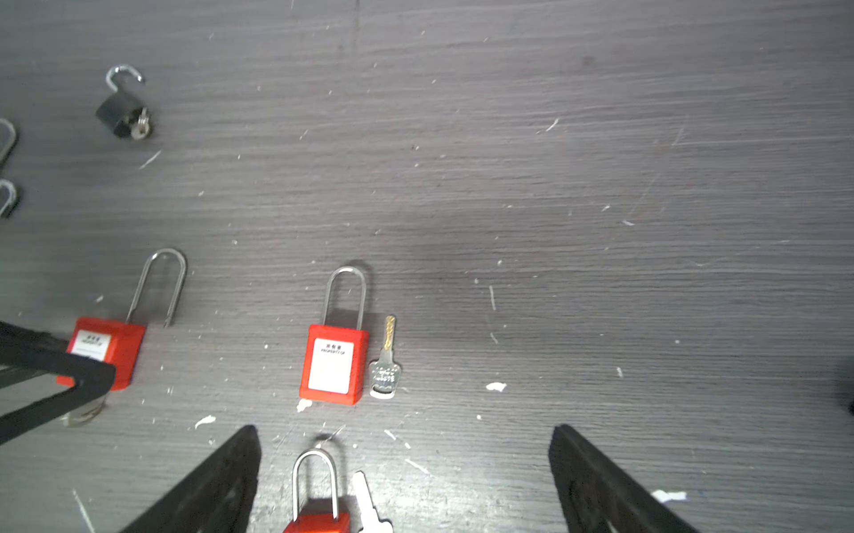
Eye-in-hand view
If the arm must stay on the far side of the key located at (363, 496) from the red padlock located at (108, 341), which side of the key located at (363, 496) should it be on, left or right?
right
To bring the key located at (363, 496) toward the red padlock, should the gripper drag it rightward in the image?
no
